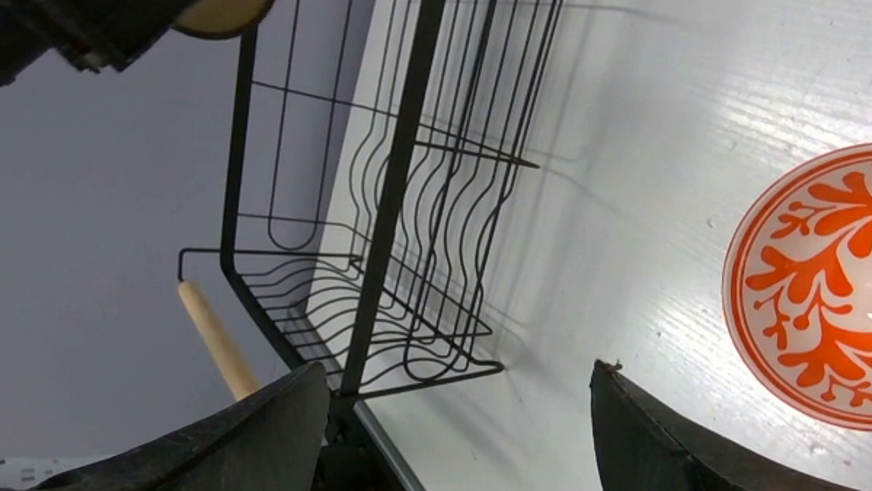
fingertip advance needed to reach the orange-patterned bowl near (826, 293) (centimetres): 10.0
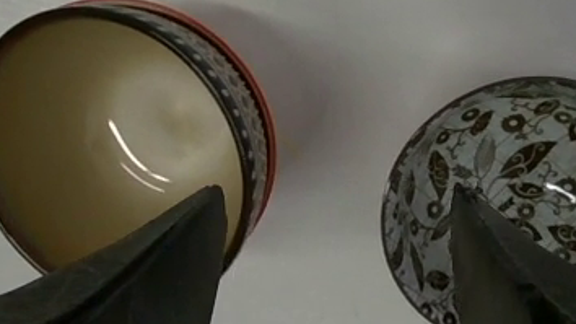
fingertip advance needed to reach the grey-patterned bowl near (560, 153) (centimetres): 9.5
